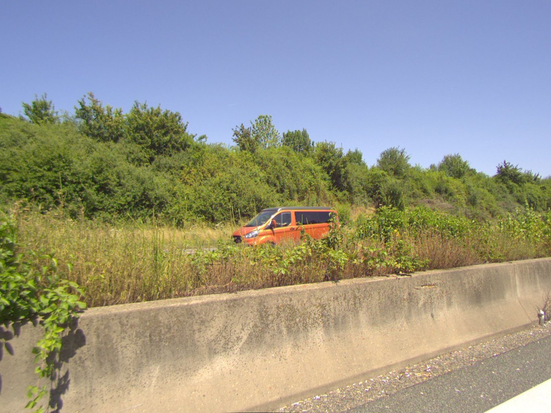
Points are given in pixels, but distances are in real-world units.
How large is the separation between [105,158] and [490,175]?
58457 mm

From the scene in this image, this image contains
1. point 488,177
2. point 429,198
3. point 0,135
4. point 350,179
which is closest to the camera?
point 0,135

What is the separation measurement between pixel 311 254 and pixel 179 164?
1015 inches

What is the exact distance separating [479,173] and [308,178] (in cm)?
3848

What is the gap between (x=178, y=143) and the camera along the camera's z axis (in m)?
29.0

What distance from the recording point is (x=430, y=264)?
4233 millimetres

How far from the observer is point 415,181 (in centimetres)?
4506

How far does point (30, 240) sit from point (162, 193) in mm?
22570

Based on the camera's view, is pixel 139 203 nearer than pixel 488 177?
Yes

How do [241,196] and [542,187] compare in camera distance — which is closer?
[241,196]

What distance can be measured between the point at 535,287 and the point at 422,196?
41.1 meters

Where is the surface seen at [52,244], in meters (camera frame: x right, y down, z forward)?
(-1.60, 0.26, 2.38)

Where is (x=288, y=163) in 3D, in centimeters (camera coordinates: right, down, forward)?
(120, -403, 3320)

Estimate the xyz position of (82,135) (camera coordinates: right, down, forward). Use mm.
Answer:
(-13916, -4933, 24039)

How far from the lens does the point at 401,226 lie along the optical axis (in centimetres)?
504

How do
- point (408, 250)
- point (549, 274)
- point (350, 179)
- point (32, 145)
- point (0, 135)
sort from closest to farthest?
1. point (408, 250)
2. point (549, 274)
3. point (32, 145)
4. point (0, 135)
5. point (350, 179)

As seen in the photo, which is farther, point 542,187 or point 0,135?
point 542,187

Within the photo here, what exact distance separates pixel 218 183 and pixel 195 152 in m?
3.00

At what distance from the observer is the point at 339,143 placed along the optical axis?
38187mm

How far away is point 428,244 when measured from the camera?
4.26 meters

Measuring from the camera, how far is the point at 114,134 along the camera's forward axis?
26714 millimetres

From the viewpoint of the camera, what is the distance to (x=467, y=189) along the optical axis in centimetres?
4826

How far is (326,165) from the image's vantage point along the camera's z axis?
37.2 m
